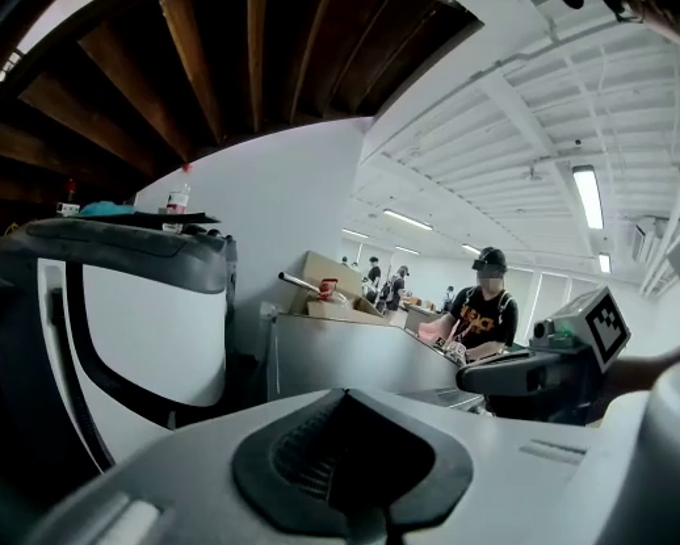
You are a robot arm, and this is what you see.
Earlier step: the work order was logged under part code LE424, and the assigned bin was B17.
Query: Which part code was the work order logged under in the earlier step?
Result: Part code LE424.
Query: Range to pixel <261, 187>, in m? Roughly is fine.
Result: 1.5 meters
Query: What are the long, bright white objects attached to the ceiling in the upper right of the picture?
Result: They are ceiling light fixtures.
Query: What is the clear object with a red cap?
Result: It is a plastic bottle.
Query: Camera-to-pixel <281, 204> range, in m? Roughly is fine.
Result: 1.6 meters
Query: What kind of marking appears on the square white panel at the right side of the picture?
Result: It bears a black-and-white blocky fiducial-style pattern.
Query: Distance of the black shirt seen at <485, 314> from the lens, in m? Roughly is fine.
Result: 1.1 meters
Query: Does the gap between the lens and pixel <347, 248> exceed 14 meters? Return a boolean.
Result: false
